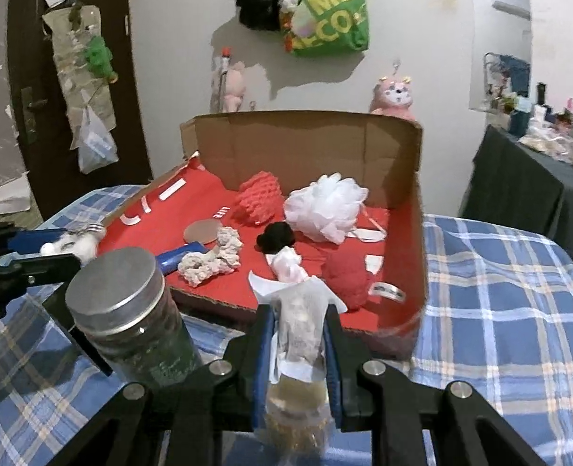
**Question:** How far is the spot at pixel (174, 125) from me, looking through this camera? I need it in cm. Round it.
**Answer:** 147 cm.

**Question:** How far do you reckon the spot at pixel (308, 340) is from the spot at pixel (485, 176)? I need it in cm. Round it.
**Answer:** 120 cm.

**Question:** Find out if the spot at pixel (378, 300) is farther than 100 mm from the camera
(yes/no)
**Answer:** Yes.

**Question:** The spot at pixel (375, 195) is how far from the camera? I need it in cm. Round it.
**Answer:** 40 cm.

